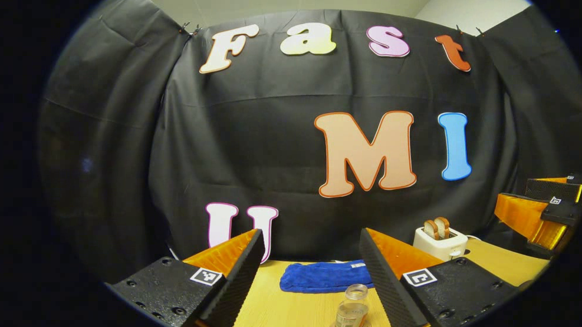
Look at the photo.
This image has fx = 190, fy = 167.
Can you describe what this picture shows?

A gripper's open jaws face a light wooden table with a blue cloth, a small clear glass container and a white toaster, in front of a black curtain decorated with colourful letters.

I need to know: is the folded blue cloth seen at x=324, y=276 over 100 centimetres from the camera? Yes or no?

No

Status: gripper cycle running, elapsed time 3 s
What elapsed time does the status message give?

The elapsed time given is 3 s.

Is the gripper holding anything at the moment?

No, nothing between its jaws.

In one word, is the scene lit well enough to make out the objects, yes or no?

Yes

